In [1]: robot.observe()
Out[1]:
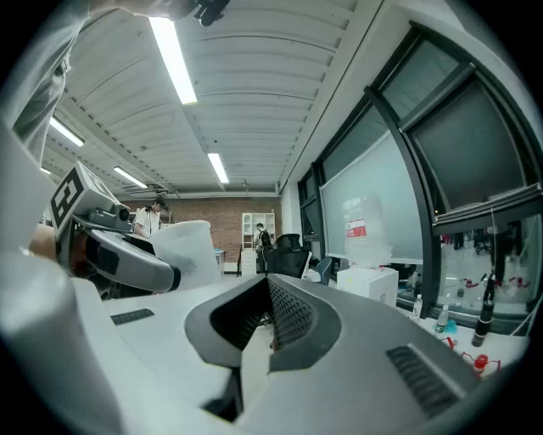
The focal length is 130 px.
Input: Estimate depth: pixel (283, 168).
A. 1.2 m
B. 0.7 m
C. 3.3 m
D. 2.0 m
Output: C
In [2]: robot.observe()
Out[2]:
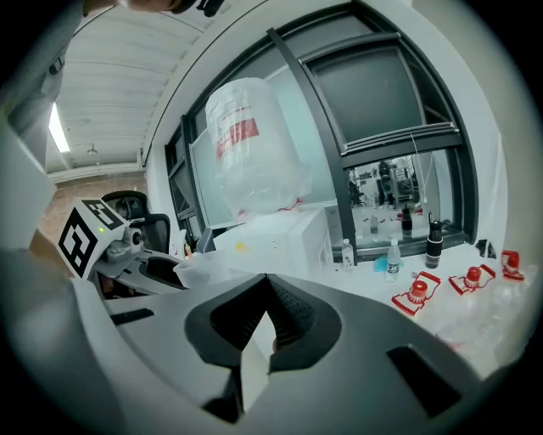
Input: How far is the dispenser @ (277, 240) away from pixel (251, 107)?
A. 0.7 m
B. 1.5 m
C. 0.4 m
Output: C
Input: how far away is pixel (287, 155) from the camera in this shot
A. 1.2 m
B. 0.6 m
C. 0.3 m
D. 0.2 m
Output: C
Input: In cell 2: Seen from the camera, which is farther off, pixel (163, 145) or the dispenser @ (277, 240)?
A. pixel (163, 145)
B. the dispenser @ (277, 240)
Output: A
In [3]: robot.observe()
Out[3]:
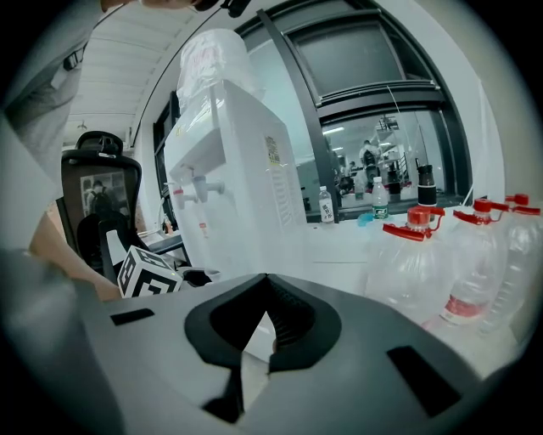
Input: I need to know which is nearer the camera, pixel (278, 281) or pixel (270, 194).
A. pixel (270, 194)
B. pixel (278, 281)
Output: B
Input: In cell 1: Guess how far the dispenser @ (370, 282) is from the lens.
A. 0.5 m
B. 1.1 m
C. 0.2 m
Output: A
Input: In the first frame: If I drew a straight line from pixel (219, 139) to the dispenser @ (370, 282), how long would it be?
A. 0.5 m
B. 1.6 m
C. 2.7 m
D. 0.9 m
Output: C
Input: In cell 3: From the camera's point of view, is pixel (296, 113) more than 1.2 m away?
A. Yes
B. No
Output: B
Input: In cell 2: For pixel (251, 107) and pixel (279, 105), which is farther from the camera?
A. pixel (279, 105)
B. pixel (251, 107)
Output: A
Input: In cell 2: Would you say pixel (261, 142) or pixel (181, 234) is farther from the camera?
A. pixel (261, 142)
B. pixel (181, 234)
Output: B
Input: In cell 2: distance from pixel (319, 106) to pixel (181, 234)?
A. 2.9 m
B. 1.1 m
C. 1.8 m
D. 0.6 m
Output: C
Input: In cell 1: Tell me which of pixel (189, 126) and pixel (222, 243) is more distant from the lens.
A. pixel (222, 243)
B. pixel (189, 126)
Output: A
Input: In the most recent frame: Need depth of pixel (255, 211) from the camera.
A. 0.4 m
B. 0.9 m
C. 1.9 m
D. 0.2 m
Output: D
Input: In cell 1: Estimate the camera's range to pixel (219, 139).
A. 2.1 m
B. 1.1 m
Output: A
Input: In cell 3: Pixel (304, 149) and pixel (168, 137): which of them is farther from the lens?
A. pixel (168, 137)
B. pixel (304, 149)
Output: B
